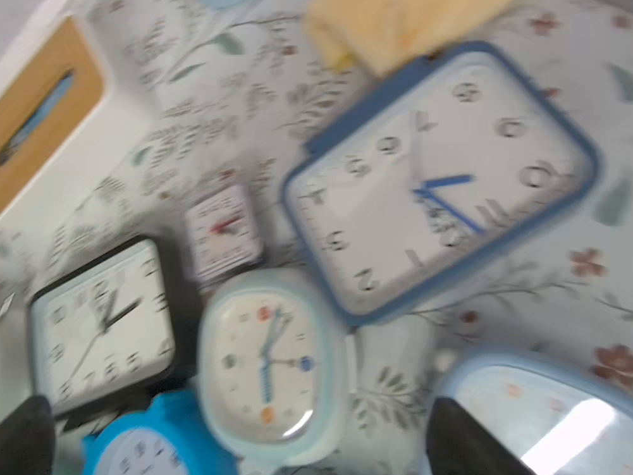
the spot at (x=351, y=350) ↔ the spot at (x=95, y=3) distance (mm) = 440
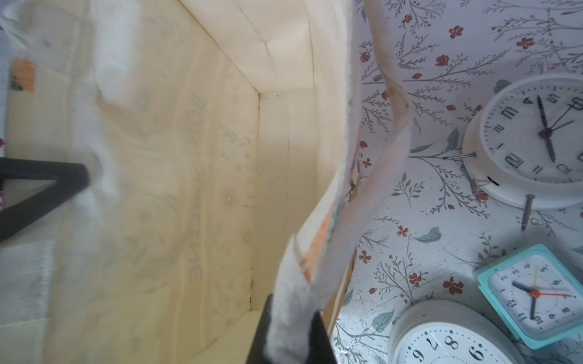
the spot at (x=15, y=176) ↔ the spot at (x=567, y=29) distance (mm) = 491
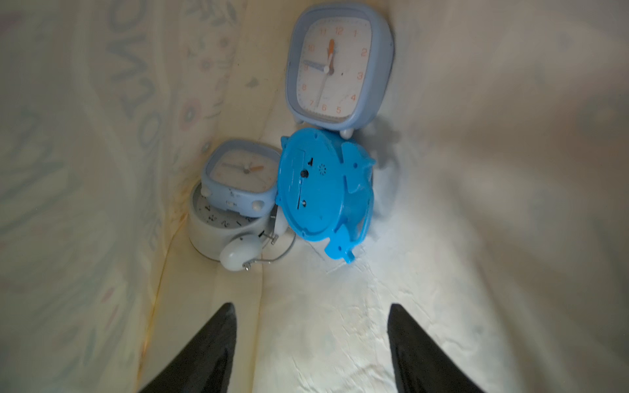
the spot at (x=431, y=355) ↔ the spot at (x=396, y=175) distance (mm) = 144
